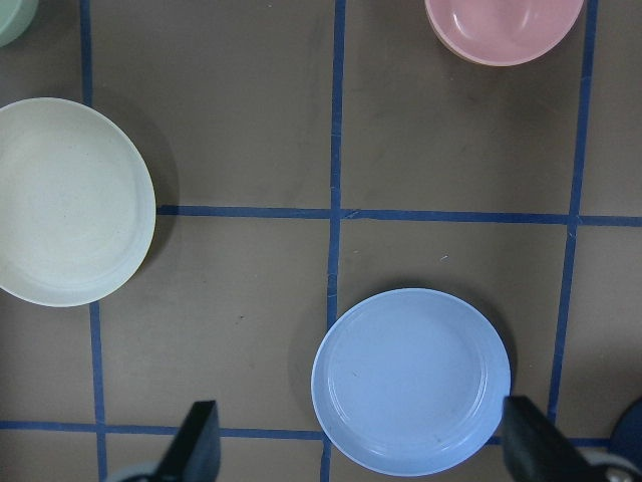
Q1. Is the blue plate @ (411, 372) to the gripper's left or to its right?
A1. Right

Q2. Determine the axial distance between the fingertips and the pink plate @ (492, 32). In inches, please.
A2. 11.8 inches

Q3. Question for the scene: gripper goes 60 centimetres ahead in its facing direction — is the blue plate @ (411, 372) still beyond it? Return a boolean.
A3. False

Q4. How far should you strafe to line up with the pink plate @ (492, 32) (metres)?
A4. Right 0.144 metres

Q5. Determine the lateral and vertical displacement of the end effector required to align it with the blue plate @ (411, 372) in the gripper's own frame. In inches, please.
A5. Right 3.1 inches; down 4.5 inches

